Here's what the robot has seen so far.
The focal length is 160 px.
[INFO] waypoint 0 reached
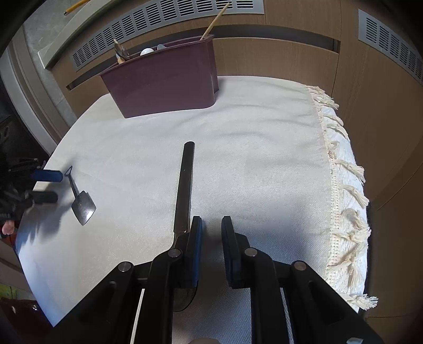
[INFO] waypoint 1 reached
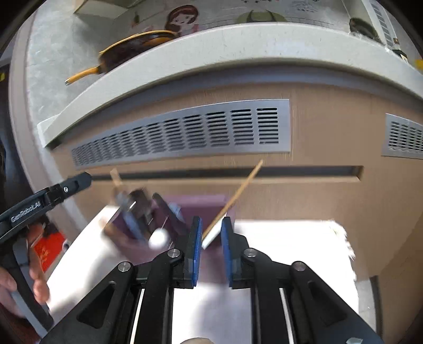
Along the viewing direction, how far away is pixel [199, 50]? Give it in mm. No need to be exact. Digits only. 162
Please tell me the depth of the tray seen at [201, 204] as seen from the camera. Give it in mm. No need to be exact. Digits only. 225
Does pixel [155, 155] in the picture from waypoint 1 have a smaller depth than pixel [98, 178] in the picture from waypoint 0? No.
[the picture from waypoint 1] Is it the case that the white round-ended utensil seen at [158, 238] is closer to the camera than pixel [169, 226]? Yes.
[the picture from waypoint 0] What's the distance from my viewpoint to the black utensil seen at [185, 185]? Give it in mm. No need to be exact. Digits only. 152
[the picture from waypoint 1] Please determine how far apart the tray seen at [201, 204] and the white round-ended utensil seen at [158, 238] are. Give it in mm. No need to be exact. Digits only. 79
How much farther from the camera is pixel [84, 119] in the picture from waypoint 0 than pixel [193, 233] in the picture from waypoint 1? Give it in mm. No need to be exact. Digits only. 229
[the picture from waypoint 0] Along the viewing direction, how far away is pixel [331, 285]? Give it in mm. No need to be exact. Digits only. 77
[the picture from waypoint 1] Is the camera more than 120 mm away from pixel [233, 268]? No.
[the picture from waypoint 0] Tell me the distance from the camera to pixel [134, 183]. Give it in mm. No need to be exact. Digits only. 168
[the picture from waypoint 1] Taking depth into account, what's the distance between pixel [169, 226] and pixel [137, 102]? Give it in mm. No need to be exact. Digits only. 219
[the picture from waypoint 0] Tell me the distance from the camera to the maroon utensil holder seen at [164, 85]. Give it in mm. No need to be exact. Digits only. 201
